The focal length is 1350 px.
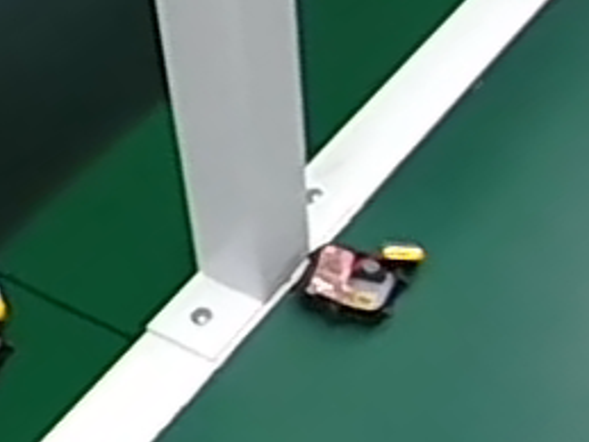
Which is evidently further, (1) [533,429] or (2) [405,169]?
(2) [405,169]

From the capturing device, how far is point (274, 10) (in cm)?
53.0

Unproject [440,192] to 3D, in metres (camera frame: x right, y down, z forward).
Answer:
(0.071, -0.014, 0.656)

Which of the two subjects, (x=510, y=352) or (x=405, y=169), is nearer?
(x=510, y=352)

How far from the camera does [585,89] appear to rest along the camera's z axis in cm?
72.6

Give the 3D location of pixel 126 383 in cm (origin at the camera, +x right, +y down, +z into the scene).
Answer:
(-7.2, 7.0, 58.3)

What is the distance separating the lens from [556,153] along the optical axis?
688mm

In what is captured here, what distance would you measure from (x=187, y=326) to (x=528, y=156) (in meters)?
0.20

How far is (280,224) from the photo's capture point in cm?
59.6

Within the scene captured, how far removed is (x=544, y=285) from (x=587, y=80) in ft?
0.51

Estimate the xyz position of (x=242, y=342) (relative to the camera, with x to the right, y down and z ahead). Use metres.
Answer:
(-0.023, 0.054, 0.605)

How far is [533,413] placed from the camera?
0.57 metres

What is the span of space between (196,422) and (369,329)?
8.8 cm

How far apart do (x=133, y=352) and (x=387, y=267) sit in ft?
0.40

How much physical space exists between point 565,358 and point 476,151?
0.14 metres

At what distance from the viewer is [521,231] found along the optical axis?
653 millimetres

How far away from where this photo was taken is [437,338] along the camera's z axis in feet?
1.97

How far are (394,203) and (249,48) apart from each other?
0.14m

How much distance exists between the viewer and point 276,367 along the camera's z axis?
590 mm

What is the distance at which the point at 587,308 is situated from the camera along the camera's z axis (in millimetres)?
617
